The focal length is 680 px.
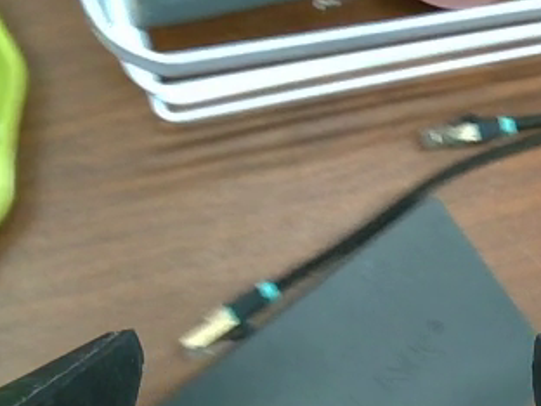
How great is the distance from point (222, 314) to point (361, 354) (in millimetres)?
60

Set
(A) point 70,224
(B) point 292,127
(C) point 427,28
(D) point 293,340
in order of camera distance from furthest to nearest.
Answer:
(B) point 292,127 → (A) point 70,224 → (D) point 293,340 → (C) point 427,28

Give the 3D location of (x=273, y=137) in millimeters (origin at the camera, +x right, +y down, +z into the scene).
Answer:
(2, -29, 307)

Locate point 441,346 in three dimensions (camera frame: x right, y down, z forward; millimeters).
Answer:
(71, 60, 275)

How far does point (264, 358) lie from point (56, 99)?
0.449 feet

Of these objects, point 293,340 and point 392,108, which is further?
point 392,108

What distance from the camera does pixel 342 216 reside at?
0.30 m

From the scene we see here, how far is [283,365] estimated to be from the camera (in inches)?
10.36

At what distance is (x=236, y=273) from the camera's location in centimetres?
29.3

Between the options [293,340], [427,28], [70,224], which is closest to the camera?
[427,28]

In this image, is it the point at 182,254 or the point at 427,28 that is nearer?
the point at 427,28

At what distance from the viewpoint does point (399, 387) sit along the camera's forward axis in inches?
10.57

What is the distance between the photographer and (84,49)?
302 mm

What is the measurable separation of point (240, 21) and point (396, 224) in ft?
0.38

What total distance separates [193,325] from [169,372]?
0.02 meters

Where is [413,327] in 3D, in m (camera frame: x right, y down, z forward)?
(0.059, 0.052, 0.274)

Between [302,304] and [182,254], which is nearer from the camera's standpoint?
[302,304]

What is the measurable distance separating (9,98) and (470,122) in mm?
199

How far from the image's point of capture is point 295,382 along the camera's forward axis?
26.3 cm

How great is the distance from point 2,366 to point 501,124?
0.24 metres

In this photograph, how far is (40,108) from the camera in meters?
0.29

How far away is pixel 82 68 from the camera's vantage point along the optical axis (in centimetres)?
30.0

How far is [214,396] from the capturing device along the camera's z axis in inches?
10.12
